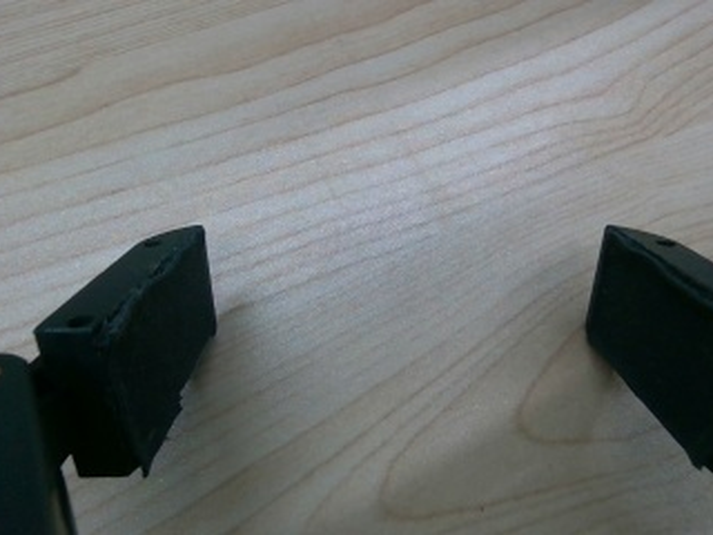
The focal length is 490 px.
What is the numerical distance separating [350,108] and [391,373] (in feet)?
0.23

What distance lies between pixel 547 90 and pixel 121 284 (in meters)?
0.11

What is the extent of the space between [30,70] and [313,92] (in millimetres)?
77

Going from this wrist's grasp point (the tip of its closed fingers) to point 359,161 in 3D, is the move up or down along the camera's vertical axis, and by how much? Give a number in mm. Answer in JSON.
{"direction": "up", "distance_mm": 28}

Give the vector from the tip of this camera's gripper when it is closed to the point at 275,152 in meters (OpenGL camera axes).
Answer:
(-0.033, 0.031, -0.010)

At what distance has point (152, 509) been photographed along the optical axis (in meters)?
0.09

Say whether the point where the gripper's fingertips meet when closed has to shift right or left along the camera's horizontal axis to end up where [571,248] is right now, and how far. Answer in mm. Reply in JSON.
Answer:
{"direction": "right", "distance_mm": 36}

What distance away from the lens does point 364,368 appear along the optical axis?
0.10 m

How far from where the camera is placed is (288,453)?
0.09 metres

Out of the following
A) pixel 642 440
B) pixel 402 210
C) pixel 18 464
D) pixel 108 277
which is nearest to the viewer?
pixel 18 464

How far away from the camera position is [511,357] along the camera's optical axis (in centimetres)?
9.9

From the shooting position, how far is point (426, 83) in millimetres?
129

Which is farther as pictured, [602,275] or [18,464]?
[602,275]

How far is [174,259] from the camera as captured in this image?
0.253ft

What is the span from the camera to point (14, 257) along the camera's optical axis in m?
0.11

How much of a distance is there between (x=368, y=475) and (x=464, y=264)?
0.160ft

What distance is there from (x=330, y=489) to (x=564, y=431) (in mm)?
47

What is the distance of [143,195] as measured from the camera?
0.383 ft

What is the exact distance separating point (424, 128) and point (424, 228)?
0.03m

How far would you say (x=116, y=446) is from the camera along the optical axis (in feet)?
0.21

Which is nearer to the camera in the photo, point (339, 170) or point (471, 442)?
point (471, 442)

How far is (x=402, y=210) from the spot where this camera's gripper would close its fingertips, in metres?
0.02

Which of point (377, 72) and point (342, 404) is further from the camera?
point (377, 72)

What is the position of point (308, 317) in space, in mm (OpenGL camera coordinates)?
(-10, -11, -104)

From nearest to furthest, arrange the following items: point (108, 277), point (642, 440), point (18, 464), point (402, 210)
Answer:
point (18, 464) → point (108, 277) → point (642, 440) → point (402, 210)

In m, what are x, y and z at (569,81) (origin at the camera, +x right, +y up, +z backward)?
(0.058, 0.050, -0.129)

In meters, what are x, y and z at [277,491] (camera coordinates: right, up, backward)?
(-0.015, -0.042, -0.091)
